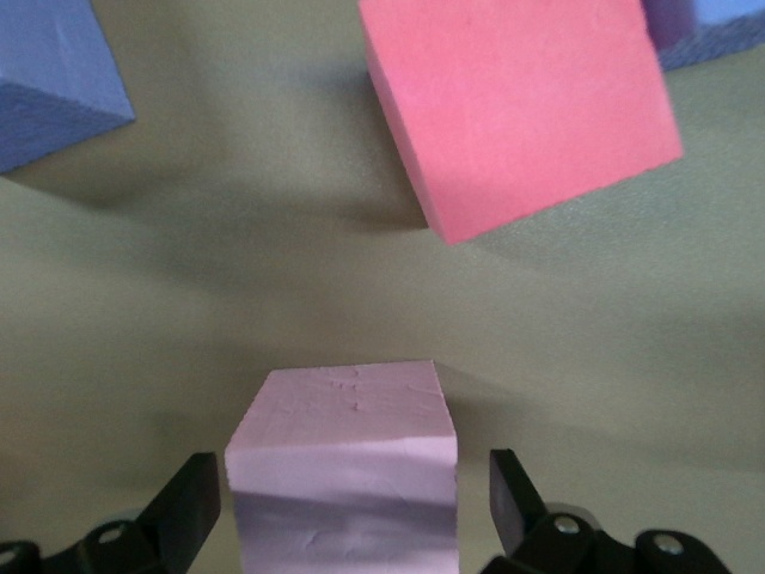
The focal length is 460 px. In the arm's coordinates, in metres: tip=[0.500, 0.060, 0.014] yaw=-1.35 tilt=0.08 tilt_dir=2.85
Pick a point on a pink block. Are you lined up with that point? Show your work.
Pink block: at (341, 453)
Where the gripper would land: (354, 457)
Gap right in the picture: about 0.001 m
Gap up in the picture: about 0.025 m
Picture right, in the arm's axes = (cos(yaw), sin(yaw)) = (cos(-1.35), sin(-1.35)) = (0.219, -0.976)
Picture up, in the arm's axes = (-sin(yaw), cos(yaw)) = (0.976, 0.219)
Move = gap right * picture right + gap up * picture up = 0.001 * (0.219, -0.976) + 0.025 * (0.976, 0.219) = (0.025, 0.004) m
Target = tip + move = (0.500, 0.060) + (0.025, 0.004) = (0.525, 0.064) m
Length of the move = sqrt(0.025^2 + 0.004^2) = 0.025 m
Lined up (within 0.02 m)? 0.025 >= 0.02, so no
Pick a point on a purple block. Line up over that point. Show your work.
Purple block: at (62, 90)
Where the gripper would land: (354, 457)
Gap right in the picture: about -0.080 m
Gap up in the picture: about 0.122 m
Picture right, in the arm's axes = (cos(yaw), sin(yaw)) = (cos(-1.35), sin(-1.35)) = (0.219, -0.976)
Picture up, in the arm's axes = (-sin(yaw), cos(yaw)) = (0.976, 0.219)
Move = gap right * picture right + gap up * picture up = -0.080 * (0.219, -0.976) + 0.122 * (0.976, 0.219) = (0.102, 0.105) m
Target = tip + move = (0.500, 0.060) + (0.102, 0.105) = (0.602, 0.165) m
Length of the move = sqrt(0.102^2 + 0.105^2) = 0.146 m
Lined up already (within 0.02 m)? 0.146 >= 0.02, so no
